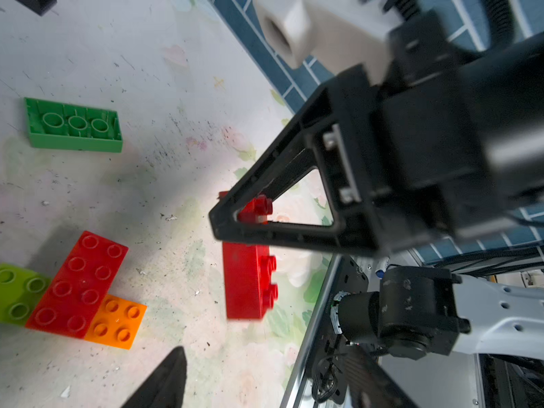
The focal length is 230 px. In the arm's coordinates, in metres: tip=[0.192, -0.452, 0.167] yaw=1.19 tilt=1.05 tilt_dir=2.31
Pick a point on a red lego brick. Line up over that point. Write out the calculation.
Red lego brick: pixel (71, 301)
Spot straight below the gripper: (162, 339)
Gap right in the image ~ -0.072 m
Gap up in the image ~ 0.024 m
Image right, in the arm's axes = (cos(yaw), sin(yaw)) = (cos(1.19), sin(1.19)) = (0.372, 0.928)
Image up, in the arm's axes = (-sin(yaw), cos(yaw)) = (-0.928, 0.372)
Move = gap right * image right + gap up * image up = -0.072 * (0.372, 0.928) + 0.024 * (-0.928, 0.372) = (-0.049, -0.058) m
Goal = tip + move = (0.192, -0.452) + (-0.049, -0.058) = (0.143, -0.510) m
Length of the move = sqrt((-0.049)**2 + (-0.058)**2) = 0.076 m
Lined up to begin with (within 0.02 m)? 0.076 >= 0.02, so no
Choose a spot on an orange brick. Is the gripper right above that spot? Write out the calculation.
Orange brick: pixel (118, 318)
Spot straight below the gripper: (162, 339)
Gap right in the image ~ -0.040 m
Gap up in the image ~ 0.015 m
Image right, in the arm's axes = (cos(yaw), sin(yaw)) = (cos(1.19), sin(1.19)) = (0.372, 0.928)
Image up, in the arm's axes = (-sin(yaw), cos(yaw)) = (-0.928, 0.372)
Move = gap right * image right + gap up * image up = -0.040 * (0.372, 0.928) + 0.015 * (-0.928, 0.372) = (-0.029, -0.032) m
Goal = tip + move = (0.192, -0.452) + (-0.029, -0.032) = (0.163, -0.484) m
Length of the move = sqrt((-0.029)**2 + (-0.032)**2) = 0.043 m
Lined up (within 0.02 m)? 0.043 >= 0.02, so no
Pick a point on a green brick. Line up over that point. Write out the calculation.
Green brick: pixel (64, 126)
Spot straight below the gripper: (162, 339)
Gap right in the image ~ -0.111 m
Gap up in the image ~ 0.151 m
Image right, in the arm's axes = (cos(yaw), sin(yaw)) = (cos(1.19), sin(1.19)) = (0.372, 0.928)
Image up, in the arm's axes = (-sin(yaw), cos(yaw)) = (-0.928, 0.372)
Move = gap right * image right + gap up * image up = -0.111 * (0.372, 0.928) + 0.151 * (-0.928, 0.372) = (-0.181, -0.047) m
Goal = tip + move = (0.192, -0.452) + (-0.181, -0.047) = (0.011, -0.499) m
Length of the move = sqrt((-0.181)**2 + (-0.047)**2) = 0.187 m
Lined up to begin with (within 0.02 m)? 0.187 >= 0.02, so no
